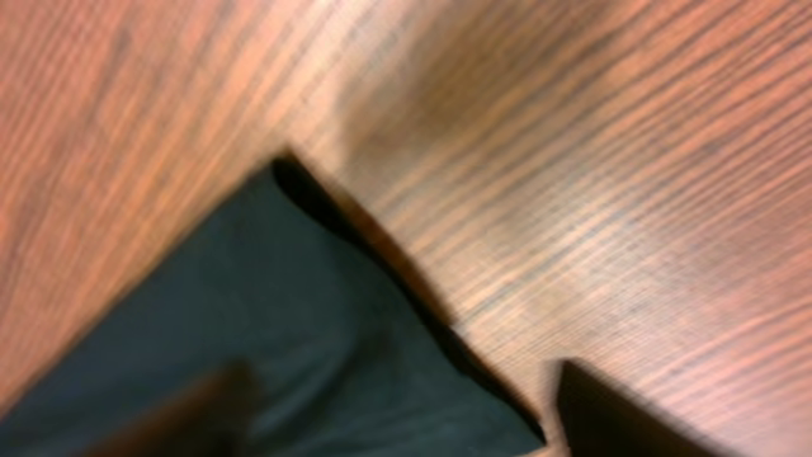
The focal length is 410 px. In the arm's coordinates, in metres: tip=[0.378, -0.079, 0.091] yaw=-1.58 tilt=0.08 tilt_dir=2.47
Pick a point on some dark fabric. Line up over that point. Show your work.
Dark fabric: pixel (269, 296)
Where the gripper would land: (414, 201)
Offset right in the image ≈ -0.073 m
Offset up in the image ≈ -0.055 m
Image right, in the arm's axes = (cos(yaw), sin(yaw)) = (cos(-1.58), sin(-1.58)) = (-0.009, -1.000)
Image up, in the arm's axes = (-sin(yaw), cos(yaw)) = (1.000, -0.009)
Move = offset right * image right + offset up * image up = -0.073 * (-0.009, -1.000) + (-0.055) * (1.000, -0.009) = (-0.054, 0.073) m
New position = tip + move = (0.378, -0.079) + (-0.054, 0.073) = (0.324, -0.006) m
Length of the move = sqrt((-0.054)^2 + 0.073^2) = 0.091 m
Already lined up (within 0.02 m)? 0.091 >= 0.02, so no
